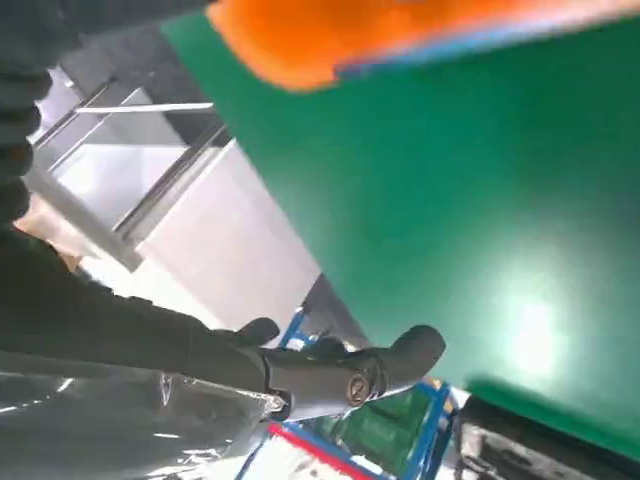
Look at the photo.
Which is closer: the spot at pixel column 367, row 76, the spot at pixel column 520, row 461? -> the spot at pixel column 367, row 76
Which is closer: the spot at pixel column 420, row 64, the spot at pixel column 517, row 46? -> the spot at pixel column 517, row 46
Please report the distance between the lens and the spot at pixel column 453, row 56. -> 21.2cm
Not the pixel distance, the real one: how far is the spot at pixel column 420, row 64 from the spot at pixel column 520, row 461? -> 51.7cm
